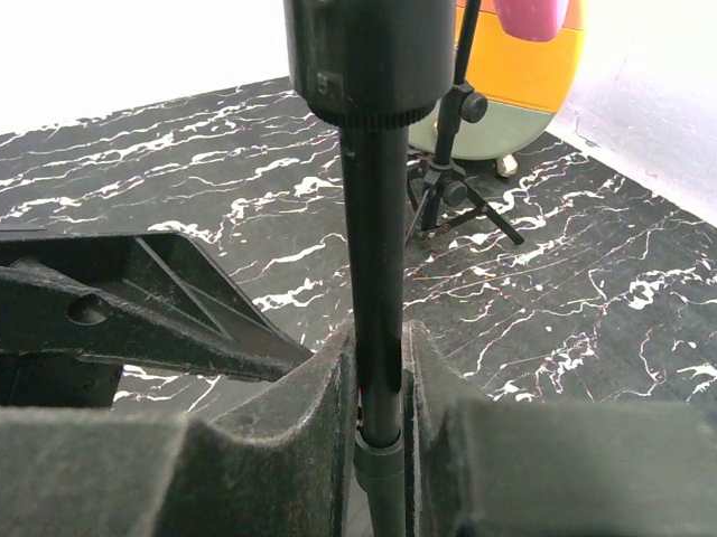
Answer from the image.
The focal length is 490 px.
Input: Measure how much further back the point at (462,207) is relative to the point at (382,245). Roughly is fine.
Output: 41 cm.
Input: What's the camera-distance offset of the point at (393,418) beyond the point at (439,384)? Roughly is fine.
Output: 5 cm.
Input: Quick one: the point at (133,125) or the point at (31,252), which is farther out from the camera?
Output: The point at (133,125).
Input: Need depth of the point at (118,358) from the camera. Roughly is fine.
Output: 14 cm.
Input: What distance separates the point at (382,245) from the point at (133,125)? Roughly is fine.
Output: 59 cm.
